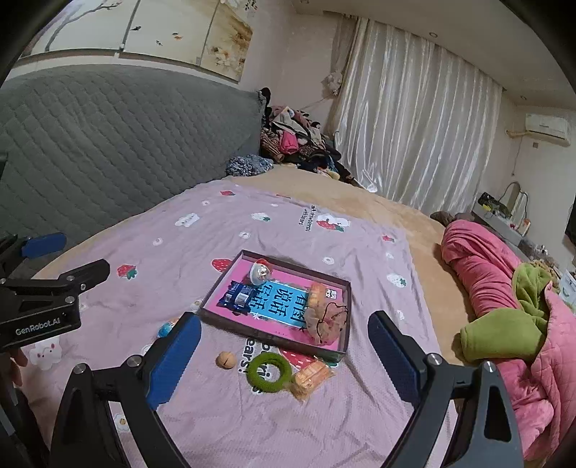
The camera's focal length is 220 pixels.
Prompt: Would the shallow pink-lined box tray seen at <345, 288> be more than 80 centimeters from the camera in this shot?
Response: No

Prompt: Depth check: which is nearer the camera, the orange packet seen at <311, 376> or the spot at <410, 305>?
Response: orange packet seen at <311, 376>

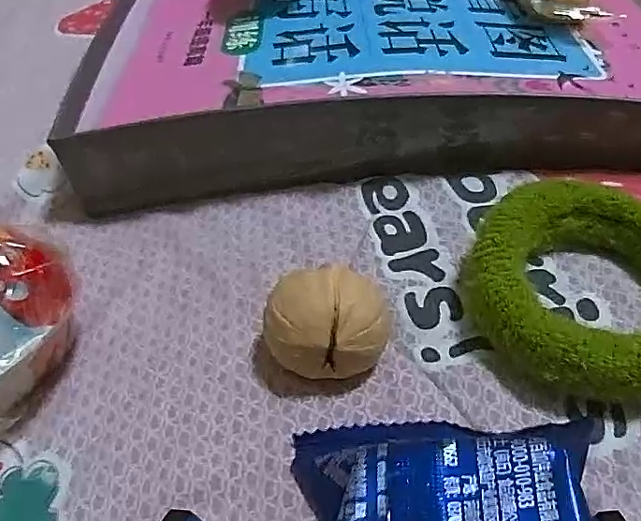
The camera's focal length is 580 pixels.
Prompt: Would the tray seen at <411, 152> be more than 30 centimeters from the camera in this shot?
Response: No

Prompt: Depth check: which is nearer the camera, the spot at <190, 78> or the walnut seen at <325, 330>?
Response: walnut seen at <325, 330>

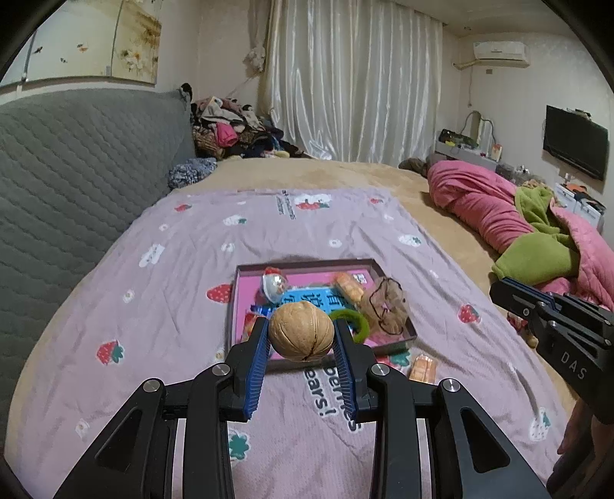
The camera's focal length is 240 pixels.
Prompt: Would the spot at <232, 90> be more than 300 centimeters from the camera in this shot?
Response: No

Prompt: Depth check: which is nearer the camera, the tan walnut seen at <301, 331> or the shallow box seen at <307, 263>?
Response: tan walnut

